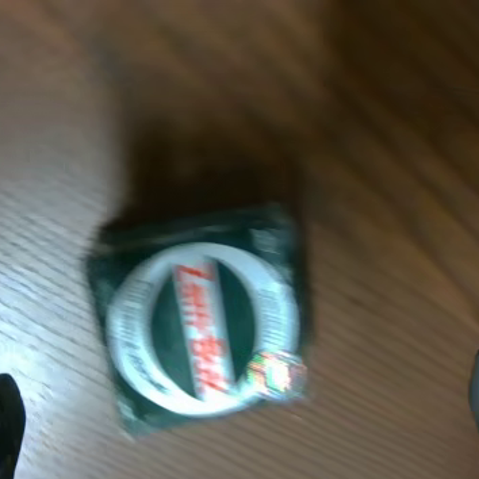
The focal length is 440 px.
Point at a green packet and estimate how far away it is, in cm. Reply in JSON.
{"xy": [199, 278], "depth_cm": 12.6}
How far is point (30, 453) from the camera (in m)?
0.160
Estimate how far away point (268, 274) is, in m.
0.129
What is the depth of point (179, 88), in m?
0.140
